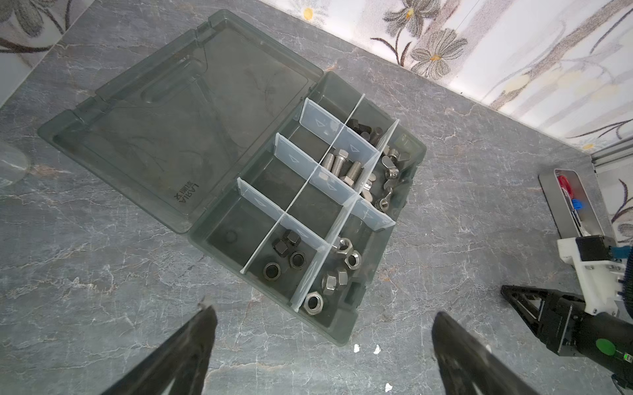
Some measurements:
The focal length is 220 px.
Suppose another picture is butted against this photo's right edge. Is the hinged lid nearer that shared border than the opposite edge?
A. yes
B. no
B. no
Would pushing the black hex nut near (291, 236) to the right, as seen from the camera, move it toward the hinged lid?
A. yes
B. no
B. no
